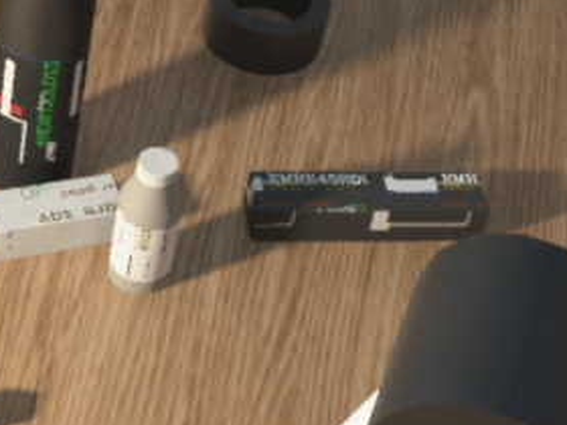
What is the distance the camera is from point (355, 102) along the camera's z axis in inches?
69.34

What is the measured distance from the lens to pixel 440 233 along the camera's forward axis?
64.96 inches

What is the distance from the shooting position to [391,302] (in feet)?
5.250

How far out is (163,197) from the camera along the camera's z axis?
1494 mm

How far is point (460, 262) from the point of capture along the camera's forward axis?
0.950m

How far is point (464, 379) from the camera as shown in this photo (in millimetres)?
885

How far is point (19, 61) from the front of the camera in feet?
4.947

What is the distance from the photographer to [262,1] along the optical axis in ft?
5.985

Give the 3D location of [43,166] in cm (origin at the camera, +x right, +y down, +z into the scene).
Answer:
(-19.3, -3.6, 158.7)

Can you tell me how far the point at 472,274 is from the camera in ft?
3.079
